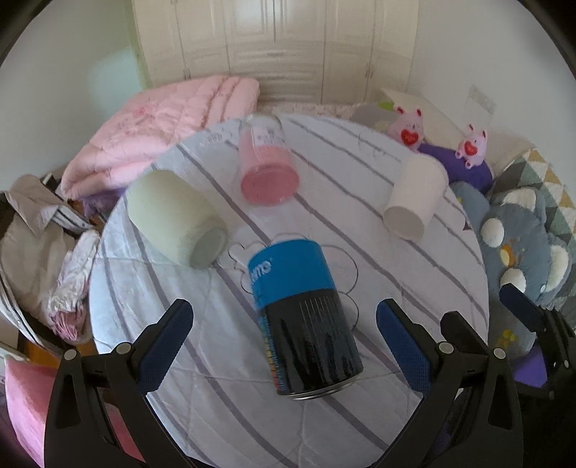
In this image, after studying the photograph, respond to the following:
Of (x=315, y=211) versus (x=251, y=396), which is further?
(x=315, y=211)

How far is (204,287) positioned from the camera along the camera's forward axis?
0.671ft

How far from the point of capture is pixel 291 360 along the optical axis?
0.12 meters

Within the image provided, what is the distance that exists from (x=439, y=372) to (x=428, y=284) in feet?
0.59

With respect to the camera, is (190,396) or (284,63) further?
(284,63)

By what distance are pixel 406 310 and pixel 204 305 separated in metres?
0.20

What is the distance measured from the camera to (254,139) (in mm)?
241

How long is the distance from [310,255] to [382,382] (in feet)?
0.43

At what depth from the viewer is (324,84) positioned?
5.023 feet

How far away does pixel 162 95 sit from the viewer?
3.275 ft

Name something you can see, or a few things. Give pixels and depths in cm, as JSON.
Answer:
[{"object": "folded pink quilt", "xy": [158, 126], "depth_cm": 75.1}, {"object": "round table", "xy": [223, 414], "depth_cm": 13.6}, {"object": "pink cup", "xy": [266, 166], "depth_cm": 21.9}, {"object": "pale green cup", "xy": [173, 216], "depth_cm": 18.1}, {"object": "white cup", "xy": [414, 198], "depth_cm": 20.2}]

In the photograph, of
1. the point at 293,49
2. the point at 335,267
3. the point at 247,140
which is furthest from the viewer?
the point at 293,49

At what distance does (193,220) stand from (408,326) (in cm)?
17.4

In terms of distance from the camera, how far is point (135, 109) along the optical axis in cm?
93.4

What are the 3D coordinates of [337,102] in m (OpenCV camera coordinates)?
(0.479, -1.192, 1.657)

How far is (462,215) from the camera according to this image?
0.829ft

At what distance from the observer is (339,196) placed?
0.27 metres

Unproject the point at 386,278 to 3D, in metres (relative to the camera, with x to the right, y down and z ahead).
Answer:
(0.104, 0.042, 0.206)
